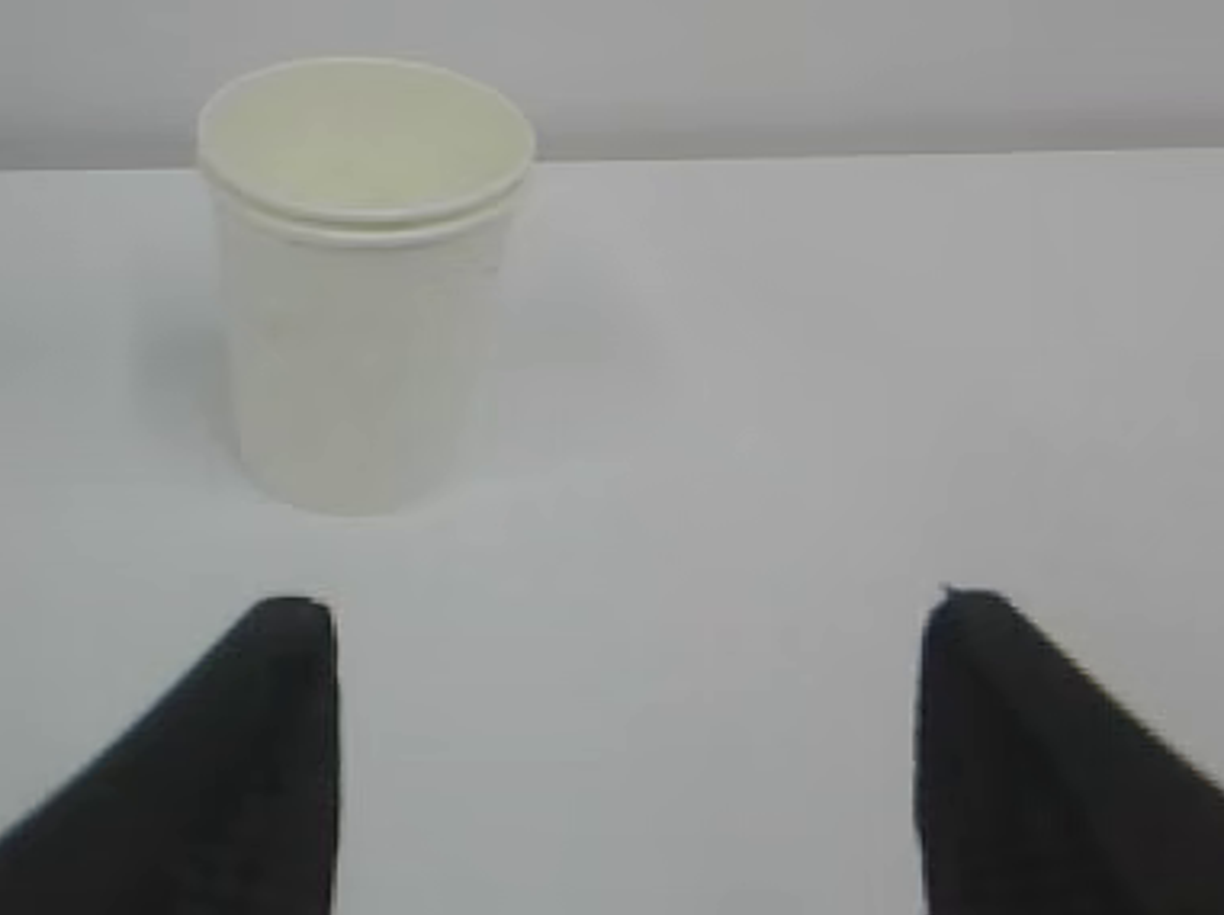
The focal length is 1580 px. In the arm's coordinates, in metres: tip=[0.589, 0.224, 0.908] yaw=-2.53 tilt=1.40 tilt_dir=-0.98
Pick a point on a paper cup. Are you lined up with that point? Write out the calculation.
Paper cup: at (367, 284)
Where the gripper would land if lowered vertically: below the image
Error right in the image ≈ -0.039 m
Error up in the image ≈ 0.185 m
Image right, in the arm's axes = (cos(yaw), sin(yaw)) = (cos(-2.53), sin(-2.53)) = (-0.819, -0.574)
Image up, in the arm's axes = (-sin(yaw), cos(yaw)) = (0.574, -0.819)
Move = error right · image right + error up · image up = -0.039 · (-0.819, -0.574) + 0.185 · (0.574, -0.819) = (0.138, -0.129) m
Goal = tip + move = (0.589, 0.224) + (0.138, -0.129) = (0.727, 0.095) m
Distance to move = √(0.138² + (-0.129)²) = 0.189 m
Lined up (within 0.02 m)? 0.189 ≥ 0.02, so no
